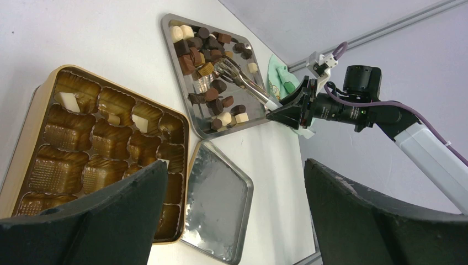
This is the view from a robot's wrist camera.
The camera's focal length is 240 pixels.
[request] Suppose the gripper extends 0.2 m forward. Do the fingertips end up short of the point level with the dark chocolate seen at (218, 85)? (Y/N)
[reply] Y.
[request] If the gripper travels 0.2 m the way it's pointing, do its fingertips pass the point level with the silver tray seen at (193, 85)? (Y/N)
[reply] N.
[request] Is the dark chocolate seen at (218, 85) located left of the jaws in this frame? (Y/N)
[reply] Y.
